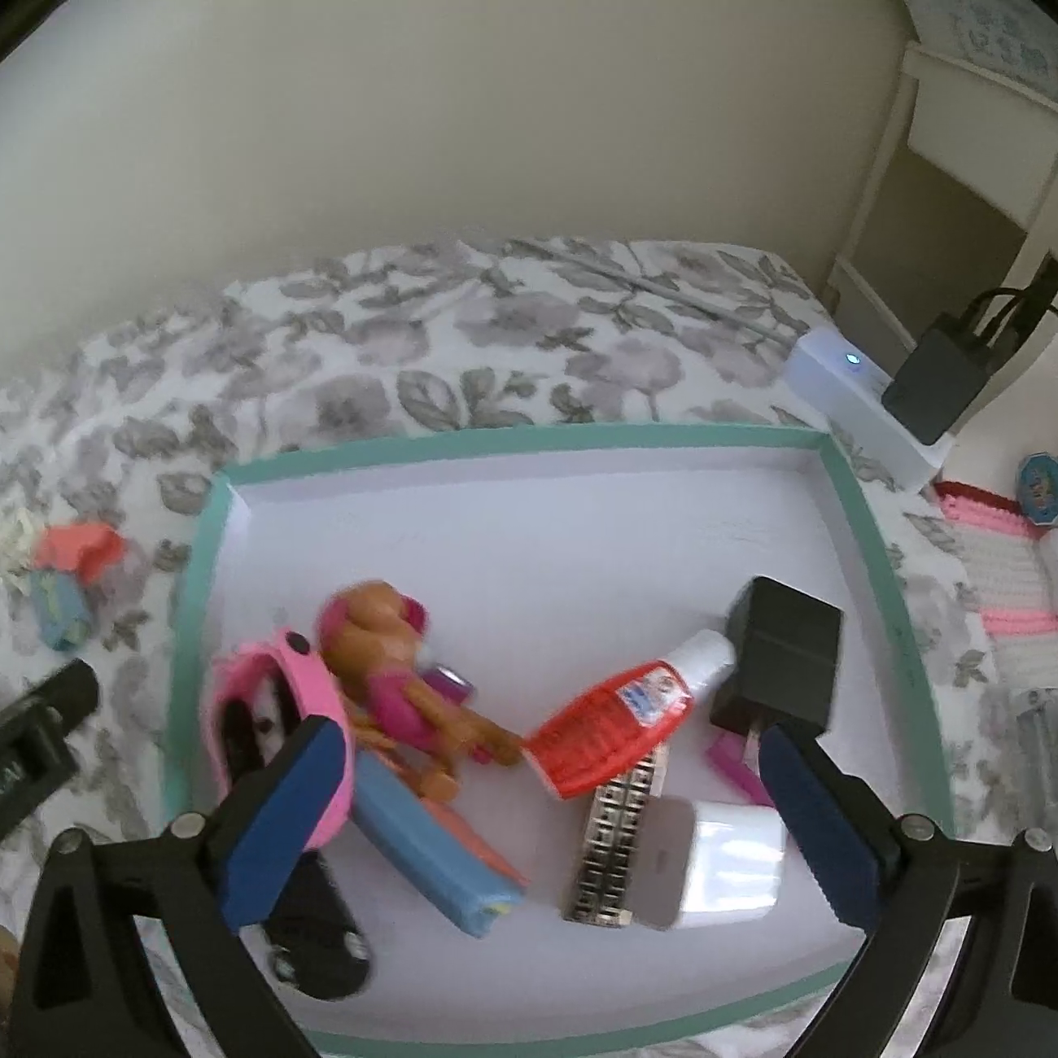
- which direction does the white rounded charger have to move sideways to be centered in the pic? Format: JSON
- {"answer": "left"}
- If the robot picked up the shallow rectangular tray at pixel (871, 540) and carried it to the flat blue bar, would that object end up farther from the camera or closer to it than where it started? Format: JSON
- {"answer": "closer"}
- To put the flat blue bar where the shallow rectangular tray at pixel (871, 540) is, should it go right or left in the photo? Format: JSON
- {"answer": "right"}
